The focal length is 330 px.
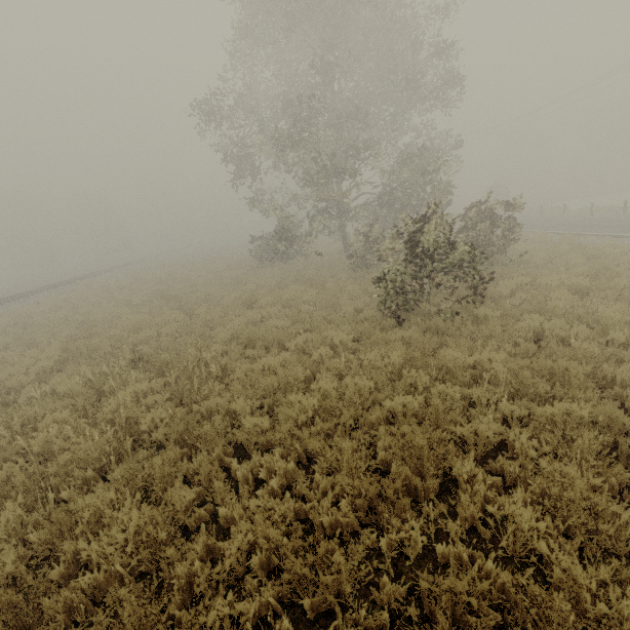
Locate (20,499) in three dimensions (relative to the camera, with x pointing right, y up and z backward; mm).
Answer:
(-4071, -2543, -4499)

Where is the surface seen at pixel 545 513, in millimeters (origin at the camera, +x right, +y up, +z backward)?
(2487, -2145, -3518)

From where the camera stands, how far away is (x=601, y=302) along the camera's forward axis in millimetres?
8779

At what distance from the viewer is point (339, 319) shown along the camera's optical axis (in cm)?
1052

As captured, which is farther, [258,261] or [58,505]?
[258,261]

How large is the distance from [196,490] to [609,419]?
6290mm

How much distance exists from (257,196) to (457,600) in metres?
24.5

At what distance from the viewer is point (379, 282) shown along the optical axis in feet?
34.4

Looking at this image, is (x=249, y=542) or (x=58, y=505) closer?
(x=249, y=542)

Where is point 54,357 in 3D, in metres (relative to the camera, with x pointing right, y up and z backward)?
(-8.46, -1.39, -10.66)

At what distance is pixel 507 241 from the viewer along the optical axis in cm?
1414

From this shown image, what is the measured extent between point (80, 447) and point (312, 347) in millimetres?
5167

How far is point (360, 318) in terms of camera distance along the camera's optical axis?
10413 mm

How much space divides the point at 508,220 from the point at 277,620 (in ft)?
53.5

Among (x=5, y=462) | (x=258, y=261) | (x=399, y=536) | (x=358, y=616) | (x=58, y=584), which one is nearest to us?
(x=358, y=616)

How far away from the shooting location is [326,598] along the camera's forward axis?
3.18 m

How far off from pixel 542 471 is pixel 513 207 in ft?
41.3

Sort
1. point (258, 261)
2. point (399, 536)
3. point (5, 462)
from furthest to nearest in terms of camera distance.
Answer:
point (258, 261)
point (5, 462)
point (399, 536)

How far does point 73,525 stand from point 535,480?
5.73 meters

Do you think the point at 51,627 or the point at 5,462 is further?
the point at 5,462

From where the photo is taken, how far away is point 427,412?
17.1 ft

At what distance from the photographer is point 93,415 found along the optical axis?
6728 millimetres

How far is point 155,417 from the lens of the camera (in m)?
6.18
